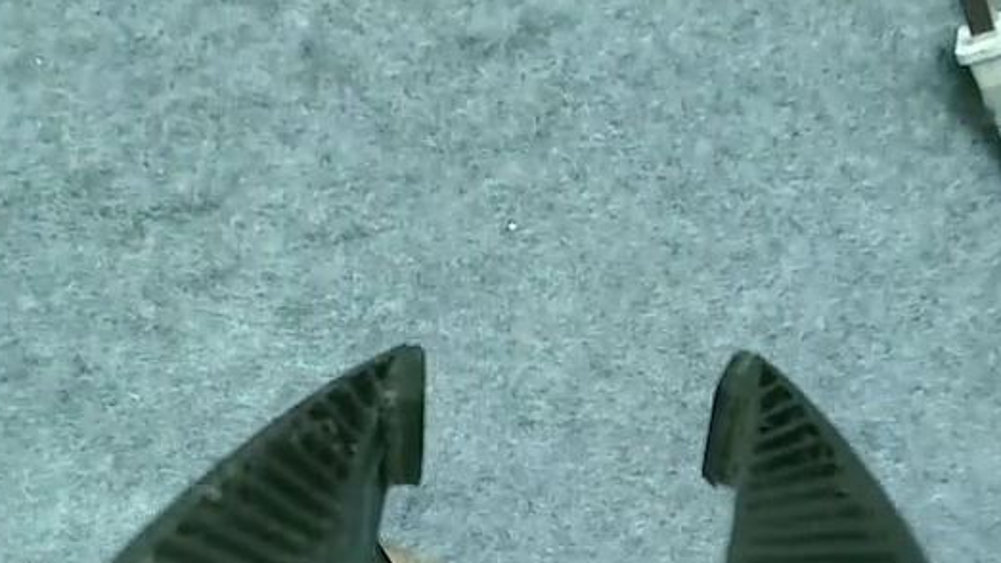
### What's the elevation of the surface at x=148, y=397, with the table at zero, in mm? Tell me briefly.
Relative to the table, the height of the surface at x=148, y=397 is 0 millimetres.

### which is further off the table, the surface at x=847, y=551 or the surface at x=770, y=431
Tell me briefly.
Of the surface at x=847, y=551 and the surface at x=770, y=431, the surface at x=847, y=551 is higher.

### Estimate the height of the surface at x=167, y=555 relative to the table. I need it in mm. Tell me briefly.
Measured up from the table, the surface at x=167, y=555 is at 149 millimetres.

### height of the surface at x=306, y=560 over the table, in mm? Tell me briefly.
The surface at x=306, y=560 is 148 millimetres above the table.

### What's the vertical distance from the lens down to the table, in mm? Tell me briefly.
The lens's height over the table is 229 millimetres.

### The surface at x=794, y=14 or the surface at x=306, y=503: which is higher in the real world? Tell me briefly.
The one that's higher is the surface at x=306, y=503.

